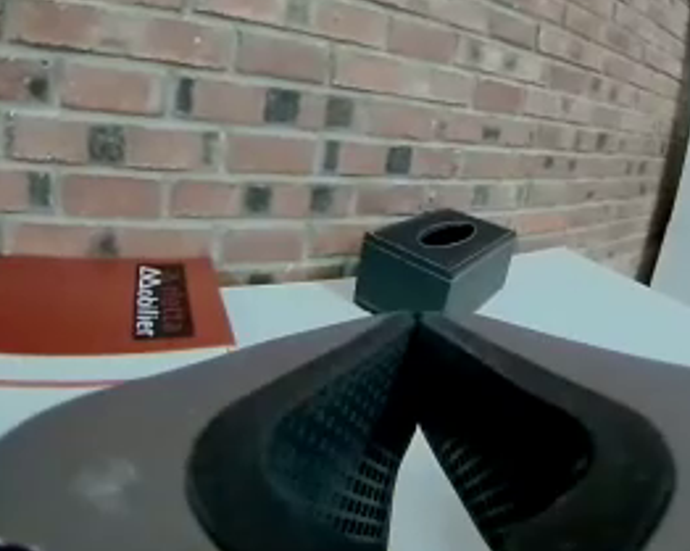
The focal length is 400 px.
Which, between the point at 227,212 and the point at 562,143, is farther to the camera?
the point at 562,143

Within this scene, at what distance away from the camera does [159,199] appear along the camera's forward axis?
430 millimetres

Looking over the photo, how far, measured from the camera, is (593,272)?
64.0cm

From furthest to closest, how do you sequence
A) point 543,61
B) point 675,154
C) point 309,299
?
point 675,154, point 543,61, point 309,299

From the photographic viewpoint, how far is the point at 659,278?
3.138 feet

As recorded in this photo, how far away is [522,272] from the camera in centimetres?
63.5

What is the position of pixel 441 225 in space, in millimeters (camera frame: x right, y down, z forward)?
(126, -62, 518)

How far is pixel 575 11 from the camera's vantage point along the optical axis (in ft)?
1.74

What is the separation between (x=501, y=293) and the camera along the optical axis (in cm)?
56.5

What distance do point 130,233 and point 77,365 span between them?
0.566ft

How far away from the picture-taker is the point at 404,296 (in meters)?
0.45

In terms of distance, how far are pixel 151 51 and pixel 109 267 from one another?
0.762 ft

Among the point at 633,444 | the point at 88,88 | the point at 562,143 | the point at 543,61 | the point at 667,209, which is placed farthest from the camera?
the point at 667,209

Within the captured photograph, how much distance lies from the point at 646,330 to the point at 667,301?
128mm

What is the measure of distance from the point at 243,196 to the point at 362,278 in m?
0.17

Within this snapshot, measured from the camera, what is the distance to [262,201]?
18.90 inches

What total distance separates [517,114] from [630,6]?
44.3 centimetres

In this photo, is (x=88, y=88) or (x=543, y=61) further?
(x=543, y=61)

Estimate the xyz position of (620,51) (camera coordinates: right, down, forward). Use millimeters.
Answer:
(592, -438, 627)

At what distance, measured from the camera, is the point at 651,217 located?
0.97m

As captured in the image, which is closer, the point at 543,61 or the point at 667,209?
the point at 543,61

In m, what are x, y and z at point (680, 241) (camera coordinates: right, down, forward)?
(0.898, -0.022, 0.881)

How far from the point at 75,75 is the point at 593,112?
867 mm
